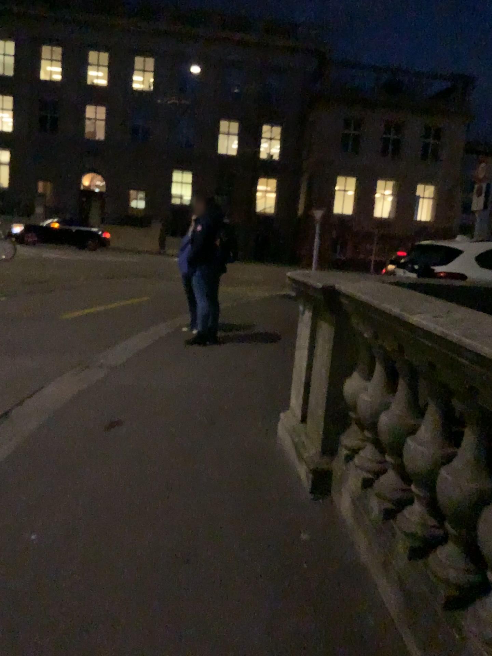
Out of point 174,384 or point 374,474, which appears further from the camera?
point 174,384

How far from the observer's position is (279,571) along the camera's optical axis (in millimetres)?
2133

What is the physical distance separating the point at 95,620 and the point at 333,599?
83 centimetres

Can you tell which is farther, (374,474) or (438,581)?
(374,474)

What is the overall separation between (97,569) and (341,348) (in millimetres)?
1398

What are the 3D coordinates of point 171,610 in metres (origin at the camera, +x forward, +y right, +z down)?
(1.87, -0.25, 0.99)

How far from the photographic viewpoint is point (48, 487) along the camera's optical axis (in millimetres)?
2686

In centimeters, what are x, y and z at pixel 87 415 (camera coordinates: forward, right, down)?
(371, -107, 64)

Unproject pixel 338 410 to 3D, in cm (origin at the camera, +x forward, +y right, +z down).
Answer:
(267, 45, 43)

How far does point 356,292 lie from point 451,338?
0.79 meters

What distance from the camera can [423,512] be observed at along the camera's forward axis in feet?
6.19

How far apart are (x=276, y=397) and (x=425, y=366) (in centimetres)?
257

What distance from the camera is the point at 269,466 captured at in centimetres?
307

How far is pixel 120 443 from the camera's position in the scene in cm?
326

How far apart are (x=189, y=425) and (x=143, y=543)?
140cm

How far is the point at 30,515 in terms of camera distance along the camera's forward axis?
2.43 meters

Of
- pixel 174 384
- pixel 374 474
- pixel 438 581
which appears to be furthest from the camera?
pixel 174 384

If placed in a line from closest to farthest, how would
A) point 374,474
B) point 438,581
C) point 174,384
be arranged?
point 438,581
point 374,474
point 174,384

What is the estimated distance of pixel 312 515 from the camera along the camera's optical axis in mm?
2566

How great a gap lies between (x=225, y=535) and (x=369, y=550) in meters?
0.61

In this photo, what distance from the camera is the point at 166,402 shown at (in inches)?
162

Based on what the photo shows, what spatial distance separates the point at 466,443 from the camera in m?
1.62
